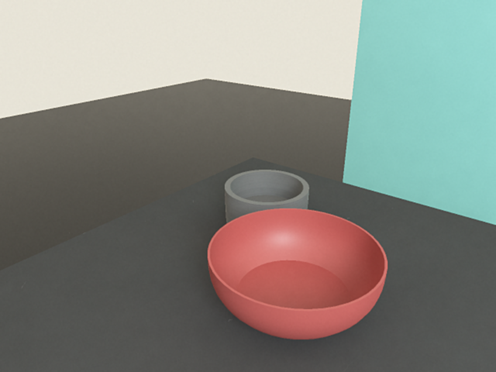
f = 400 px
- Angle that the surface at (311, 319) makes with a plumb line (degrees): 3
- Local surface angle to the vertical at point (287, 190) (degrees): 1
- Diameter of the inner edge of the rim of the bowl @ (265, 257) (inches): 4.2
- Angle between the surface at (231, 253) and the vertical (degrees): 28
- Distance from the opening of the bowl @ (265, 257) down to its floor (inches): 1.4
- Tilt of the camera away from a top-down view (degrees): 65
